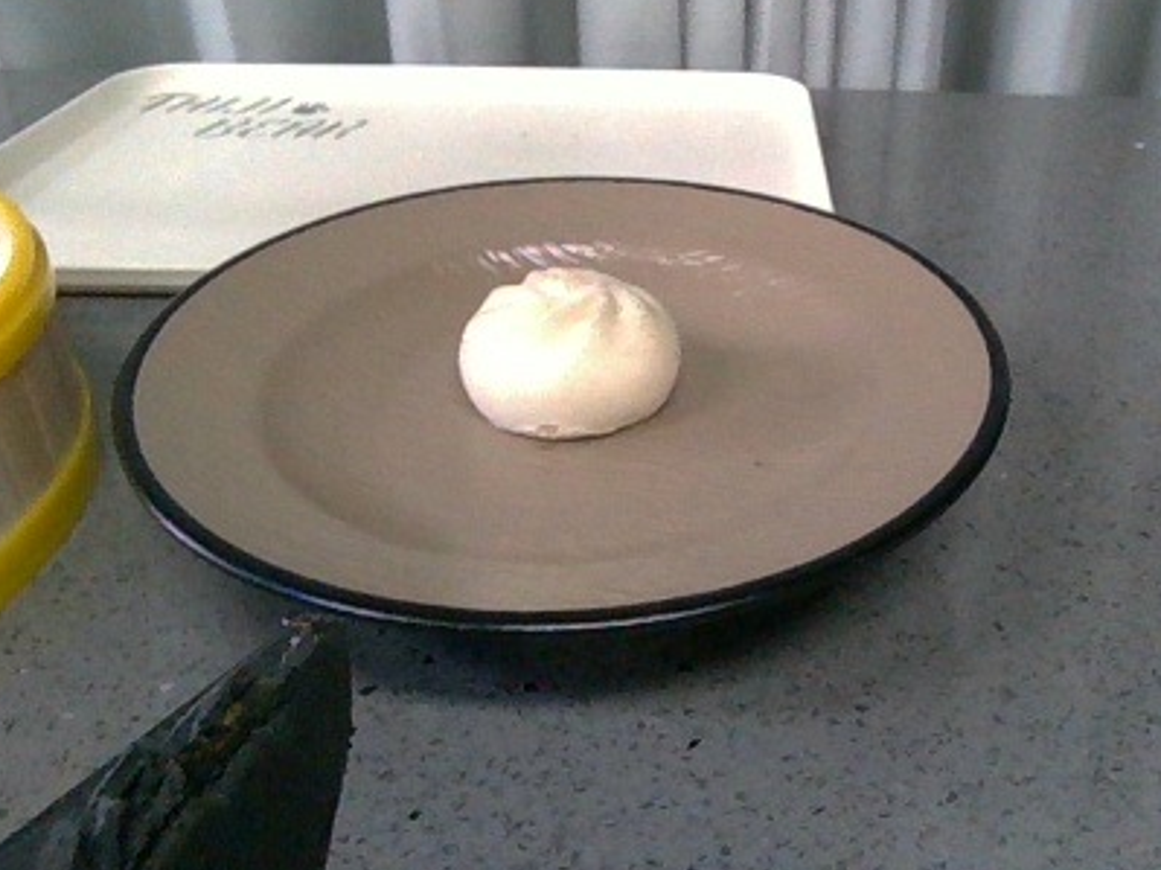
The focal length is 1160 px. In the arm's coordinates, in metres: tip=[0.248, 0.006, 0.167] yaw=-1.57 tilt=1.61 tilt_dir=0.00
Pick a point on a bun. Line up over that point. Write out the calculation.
Bun: at (568, 350)
Spot straight below the gripper: below the picture
Offset right in the picture ~ -0.042 m
Offset up in the picture ~ 0.186 m
Picture right, in the arm's axes = (cos(yaw), sin(yaw)) = (cos(-1.57), sin(-1.57)) = (0.001, -1.000)
Picture up, in the arm's axes = (-sin(yaw), cos(yaw)) = (1.000, 0.001)
Move = offset right * picture right + offset up * picture up = -0.042 * (0.001, -1.000) + 0.186 * (1.000, 0.001) = (0.186, 0.042) m
Target = tip + move = (0.248, 0.006) + (0.186, 0.042) = (0.434, 0.048) m
Length of the move = sqrt(0.186**2 + 0.042**2) = 0.191 m
Lined up already (within 0.02 m)? 0.191 >= 0.02, so no
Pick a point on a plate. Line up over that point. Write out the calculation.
Plate: at (816, 411)
Spot straight below the gripper: below the picture
Offset right in the picture ~ 0.022 m
Offset up in the picture ~ 0.198 m
Picture right, in the arm's axes = (cos(yaw), sin(yaw)) = (cos(-1.57), sin(-1.57)) = (0.001, -1.000)
Picture up, in the arm's axes = (-sin(yaw), cos(yaw)) = (1.000, 0.001)
Move = offset right * picture right + offset up * picture up = 0.022 * (0.001, -1.000) + 0.198 * (1.000, 0.001) = (0.198, -0.022) m
Target = tip + move = (0.248, 0.006) + (0.198, -0.022) = (0.446, -0.016) m
Length of the move = sqrt(0.198**2 + (-0.022)**2) = 0.199 m
Lined up already (within 0.02 m)? 0.199 >= 0.02, so no
